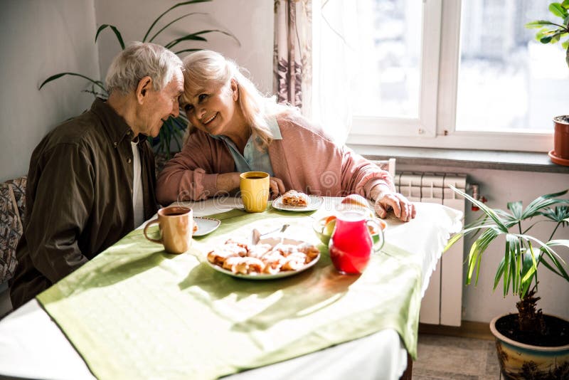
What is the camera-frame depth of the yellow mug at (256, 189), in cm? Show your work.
Edges: (254, 171), (254, 212)
True size parallel to the image plane ≈ 12.8 cm
Size in the image = 212 - 171 = 41 px
Focal length ≈ 580 px
Distance = focal length · true size / size in the image = 580 · 12.8 / 41 = 181.1 cm
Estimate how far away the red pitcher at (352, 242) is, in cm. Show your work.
Edges: (356, 210), (356, 275)
True size parallel to the image plane ≈ 14.5 cm
Size in the image = 275 - 210 = 65 px
Distance = focal length · true size / size in the image = 580 · 14.5 / 65 = 129.4 cm
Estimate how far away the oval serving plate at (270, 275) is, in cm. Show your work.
Edges: (209, 265), (319, 259)
True size parallel to the image plane ≈ 24.5 cm
Size in the image = √((319 - 209)² + (265 - 259)²) = 110 px
Distance = focal length · true size / size in the image = 580 · 24.5 / 110 = 129.2 cm
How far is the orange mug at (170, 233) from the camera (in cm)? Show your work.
Edges: (143, 229), (193, 229)
True size parallel to the image plane ≈ 12.7 cm
Size in the image = 193 - 143 = 50 px
Distance = focal length · true size / size in the image = 580 · 12.7 / 50 = 147.3 cm
